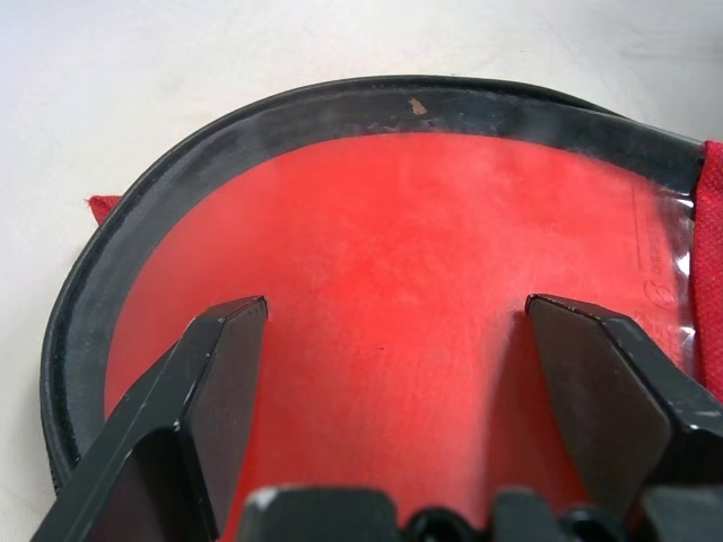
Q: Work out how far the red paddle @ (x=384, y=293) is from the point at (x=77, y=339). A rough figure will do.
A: about 7 centimeters
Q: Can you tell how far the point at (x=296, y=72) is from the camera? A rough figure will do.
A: about 18 centimeters
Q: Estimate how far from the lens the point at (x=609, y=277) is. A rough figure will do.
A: about 11 centimeters
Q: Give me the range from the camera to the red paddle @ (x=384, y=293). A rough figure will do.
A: about 11 centimeters
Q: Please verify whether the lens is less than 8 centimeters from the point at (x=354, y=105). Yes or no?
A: no
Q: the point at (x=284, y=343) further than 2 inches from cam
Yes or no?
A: yes
